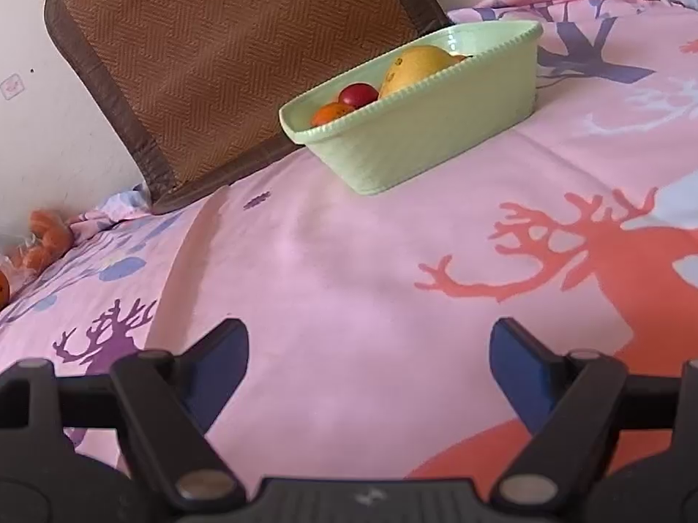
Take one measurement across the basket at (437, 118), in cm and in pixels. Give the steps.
True size: about 15.0 cm
Edges: (316, 155), (536, 45)
Apparent size = sqrt((536 - 316)^2 + (155 - 45)^2) = 246 px
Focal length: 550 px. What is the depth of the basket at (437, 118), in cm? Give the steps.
Distance from the camera = focal length * true size / apparent size = 550 * 15.0 / 246 = 33.5 cm
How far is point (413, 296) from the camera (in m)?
0.229
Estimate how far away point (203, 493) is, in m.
0.056
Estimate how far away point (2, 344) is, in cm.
39.3
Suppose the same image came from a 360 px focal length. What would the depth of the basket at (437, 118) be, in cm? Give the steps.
Distance from the camera = focal length * true size / apparent size = 360 * 15.0 / 246 = 22.0 cm
